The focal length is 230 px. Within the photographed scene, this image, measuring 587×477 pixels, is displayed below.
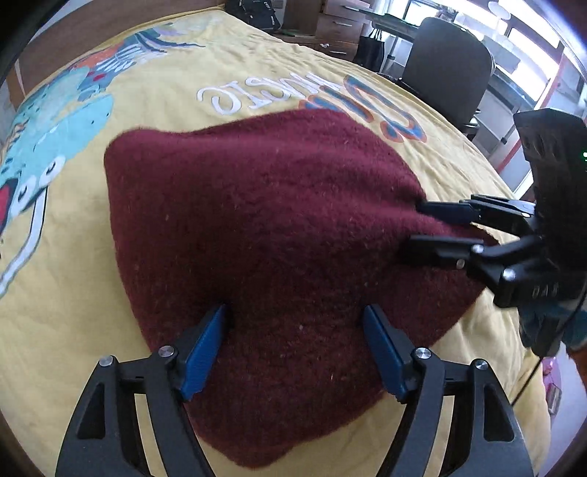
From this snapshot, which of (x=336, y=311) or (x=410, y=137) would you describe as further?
(x=410, y=137)

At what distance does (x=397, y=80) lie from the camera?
84.5 centimetres

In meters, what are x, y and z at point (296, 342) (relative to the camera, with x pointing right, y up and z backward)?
(0.000, -0.047, -0.105)

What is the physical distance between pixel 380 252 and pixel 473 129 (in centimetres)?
133.4

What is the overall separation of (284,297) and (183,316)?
5.6 centimetres

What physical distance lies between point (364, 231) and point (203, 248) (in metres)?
0.086

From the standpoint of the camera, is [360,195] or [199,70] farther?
[199,70]

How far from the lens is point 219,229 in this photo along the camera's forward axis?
112 mm

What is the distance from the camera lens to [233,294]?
0.372ft

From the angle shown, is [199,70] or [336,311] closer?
[336,311]

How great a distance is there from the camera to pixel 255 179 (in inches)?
4.73

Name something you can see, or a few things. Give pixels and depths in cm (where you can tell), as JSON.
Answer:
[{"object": "thick maroon knitted cloth", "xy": [256, 220], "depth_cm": 11.1}, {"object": "yellow printed bedspread", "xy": [165, 102], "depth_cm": 23.6}, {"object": "dark office chair", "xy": [447, 62]}]

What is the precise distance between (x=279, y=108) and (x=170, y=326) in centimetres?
26.2

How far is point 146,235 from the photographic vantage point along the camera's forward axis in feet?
0.369

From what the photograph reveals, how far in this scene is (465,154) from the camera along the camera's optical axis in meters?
0.290

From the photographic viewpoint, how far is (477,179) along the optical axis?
0.847 feet

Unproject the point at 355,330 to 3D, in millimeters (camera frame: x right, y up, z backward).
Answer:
(32, -44, -112)

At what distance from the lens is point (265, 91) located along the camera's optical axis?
270mm
